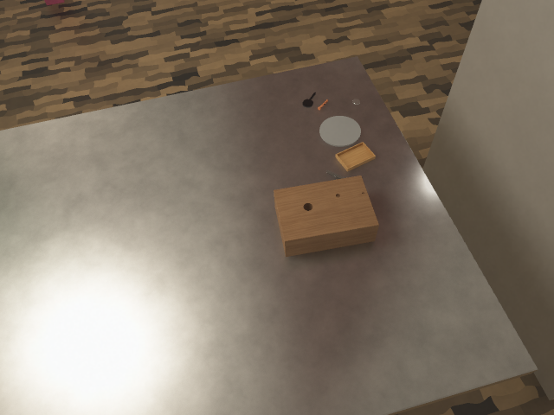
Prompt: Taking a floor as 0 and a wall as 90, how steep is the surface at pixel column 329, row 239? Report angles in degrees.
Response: 90

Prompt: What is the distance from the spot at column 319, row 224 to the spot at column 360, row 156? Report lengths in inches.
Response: 9.5

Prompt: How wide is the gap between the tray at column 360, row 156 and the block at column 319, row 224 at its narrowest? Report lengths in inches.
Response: 2.4

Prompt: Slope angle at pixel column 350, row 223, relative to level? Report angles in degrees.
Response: 0

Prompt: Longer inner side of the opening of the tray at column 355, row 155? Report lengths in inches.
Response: 2.7

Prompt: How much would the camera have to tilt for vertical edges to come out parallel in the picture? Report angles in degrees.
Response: 56

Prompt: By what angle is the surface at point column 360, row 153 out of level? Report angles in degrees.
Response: 0

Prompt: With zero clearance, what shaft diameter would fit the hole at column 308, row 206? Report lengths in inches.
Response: 0.7

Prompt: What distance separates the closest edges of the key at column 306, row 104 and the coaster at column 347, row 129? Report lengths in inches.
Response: 2.3

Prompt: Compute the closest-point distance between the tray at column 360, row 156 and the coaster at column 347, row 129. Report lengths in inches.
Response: 0.5

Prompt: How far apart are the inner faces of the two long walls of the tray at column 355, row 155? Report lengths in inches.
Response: 1.8

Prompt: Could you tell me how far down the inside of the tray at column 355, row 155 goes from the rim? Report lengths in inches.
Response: 0.3

